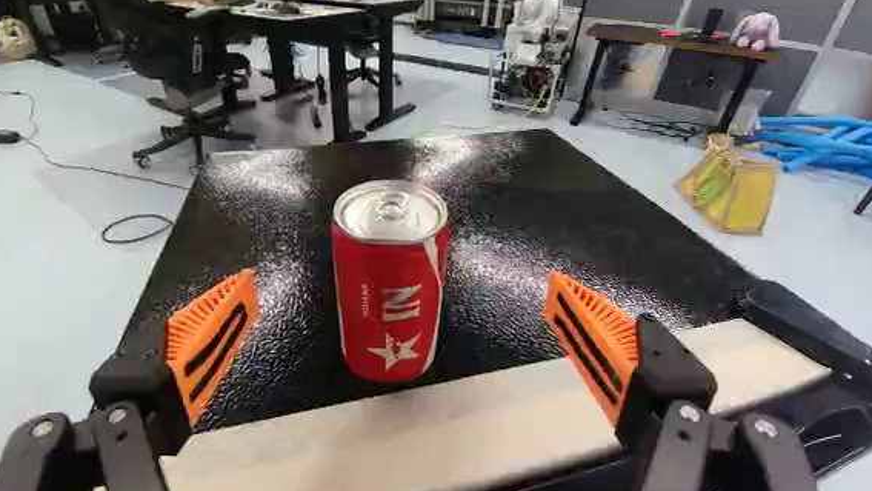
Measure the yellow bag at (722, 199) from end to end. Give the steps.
Actual span ≈ 33.5 cm
Edge pixels: (709, 223), (748, 157)
Apparent span = √((748 − 709)² + (223 − 157)²) = 77 px
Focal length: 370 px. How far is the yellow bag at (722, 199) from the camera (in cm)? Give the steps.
Distance = focal length × actual span ÷ apparent span = 370 × 33.5 ÷ 77 = 161.0 cm
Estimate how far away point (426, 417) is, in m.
0.194
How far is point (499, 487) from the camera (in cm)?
17.2
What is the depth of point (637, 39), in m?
2.350
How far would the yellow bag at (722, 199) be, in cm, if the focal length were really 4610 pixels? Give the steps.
Distance = focal length × actual span ÷ apparent span = 4610 × 33.5 ÷ 77 = 2005.6 cm
